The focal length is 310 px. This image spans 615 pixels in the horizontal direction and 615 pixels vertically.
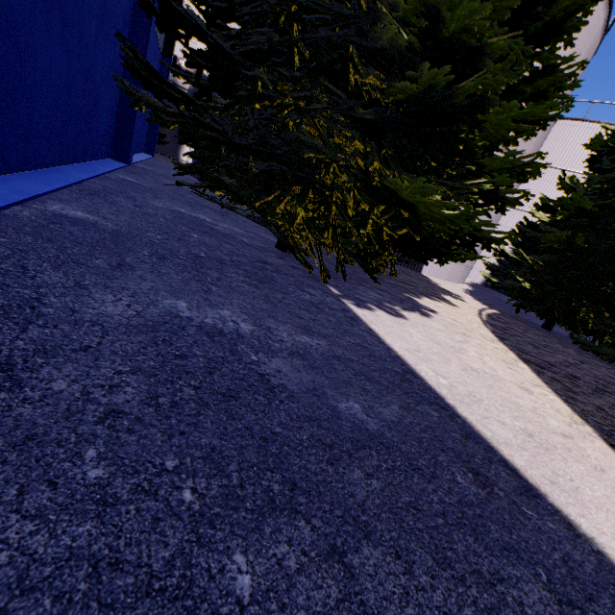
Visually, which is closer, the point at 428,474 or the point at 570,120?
the point at 428,474

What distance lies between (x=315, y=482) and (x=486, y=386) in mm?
2914

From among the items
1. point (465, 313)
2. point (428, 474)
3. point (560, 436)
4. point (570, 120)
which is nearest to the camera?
point (428, 474)

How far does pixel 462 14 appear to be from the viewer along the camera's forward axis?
292 cm

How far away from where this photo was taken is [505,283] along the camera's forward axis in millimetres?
12062

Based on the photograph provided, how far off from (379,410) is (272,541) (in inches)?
50.5

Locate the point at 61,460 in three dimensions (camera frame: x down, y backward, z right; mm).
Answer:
(570, -1145, -917)

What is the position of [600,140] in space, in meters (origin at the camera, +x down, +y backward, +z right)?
(-5.41, -9.98, 9.50)

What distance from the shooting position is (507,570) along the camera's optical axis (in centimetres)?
143

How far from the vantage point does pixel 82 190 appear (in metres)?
4.90

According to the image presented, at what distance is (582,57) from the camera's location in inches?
501

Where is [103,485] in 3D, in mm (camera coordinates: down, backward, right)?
(649, -1120, -744)

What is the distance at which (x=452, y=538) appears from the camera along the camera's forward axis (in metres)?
1.47

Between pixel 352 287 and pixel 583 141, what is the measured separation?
81.3 ft

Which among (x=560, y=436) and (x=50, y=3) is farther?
(x=50, y=3)

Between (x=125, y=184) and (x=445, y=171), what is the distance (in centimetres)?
712

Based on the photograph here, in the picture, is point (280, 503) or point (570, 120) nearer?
point (280, 503)

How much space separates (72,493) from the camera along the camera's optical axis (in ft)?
3.49

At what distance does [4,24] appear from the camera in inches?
131

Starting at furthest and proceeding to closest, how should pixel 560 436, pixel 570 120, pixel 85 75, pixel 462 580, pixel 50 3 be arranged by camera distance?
pixel 570 120 > pixel 85 75 > pixel 50 3 > pixel 560 436 > pixel 462 580

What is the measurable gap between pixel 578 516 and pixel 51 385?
314 cm

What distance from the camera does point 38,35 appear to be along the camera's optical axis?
4.04 meters

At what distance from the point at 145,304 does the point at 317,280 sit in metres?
3.24
